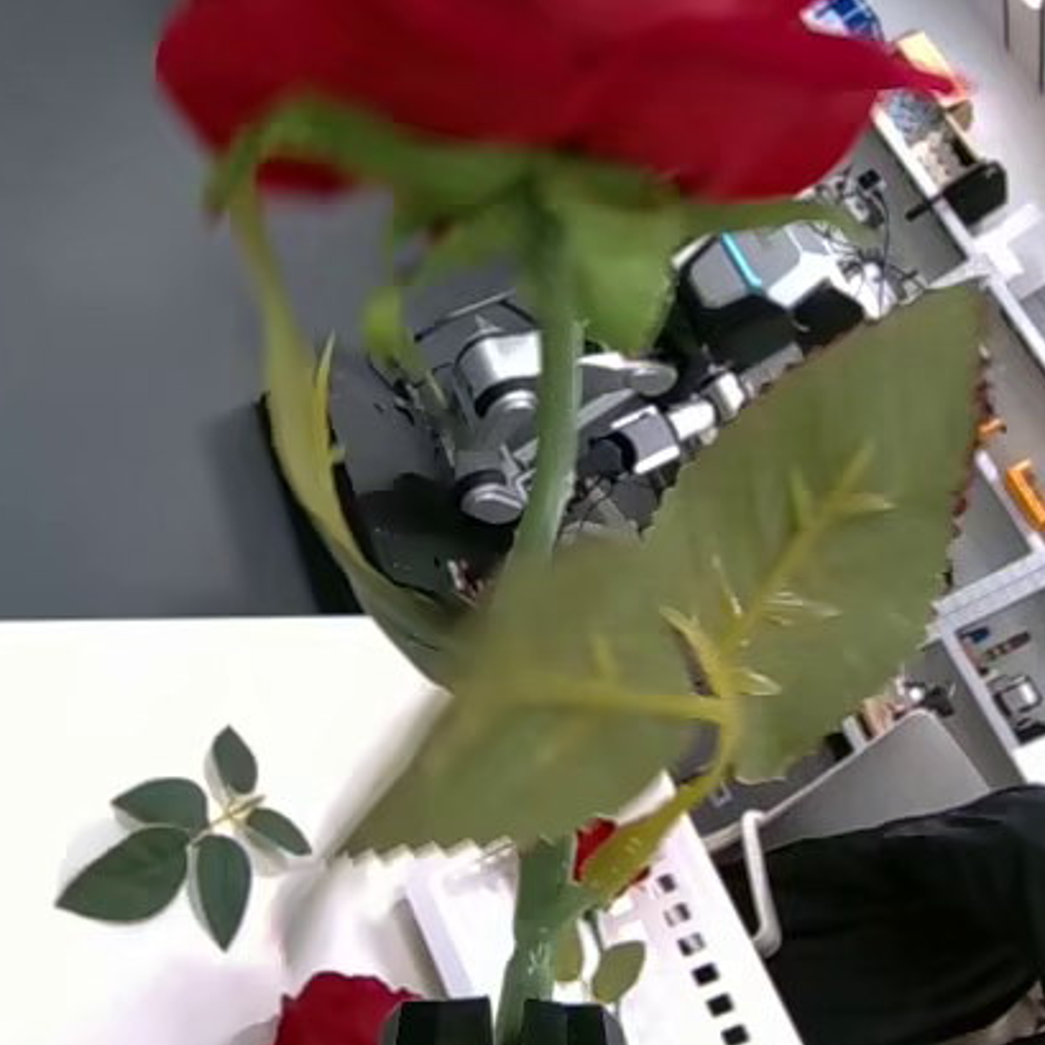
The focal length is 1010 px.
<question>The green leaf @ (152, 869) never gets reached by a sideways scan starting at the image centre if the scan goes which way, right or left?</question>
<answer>right</answer>
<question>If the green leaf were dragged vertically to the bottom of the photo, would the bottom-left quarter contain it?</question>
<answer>yes</answer>
